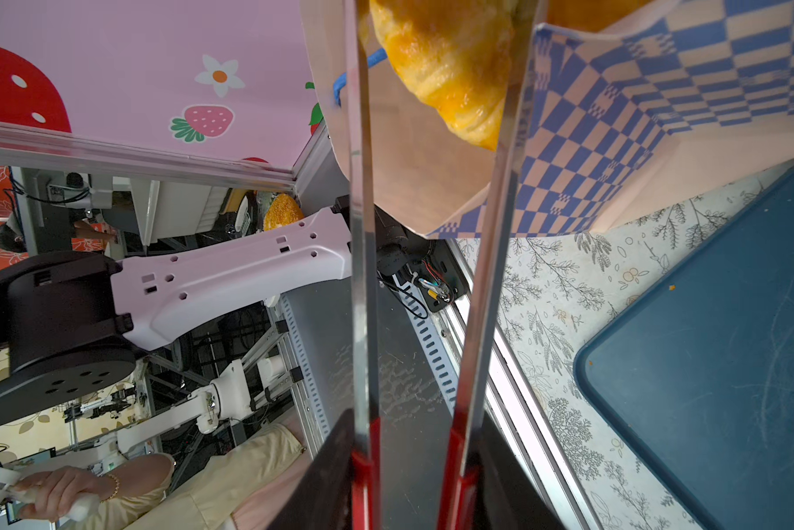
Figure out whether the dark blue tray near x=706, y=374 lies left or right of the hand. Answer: Right
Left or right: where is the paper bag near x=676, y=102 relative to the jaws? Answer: Right
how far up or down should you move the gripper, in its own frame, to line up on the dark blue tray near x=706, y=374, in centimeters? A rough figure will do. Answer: Down: 11 cm
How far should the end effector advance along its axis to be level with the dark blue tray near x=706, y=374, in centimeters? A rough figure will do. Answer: 13 cm
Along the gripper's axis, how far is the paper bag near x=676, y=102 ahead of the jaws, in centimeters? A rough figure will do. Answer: 11 cm
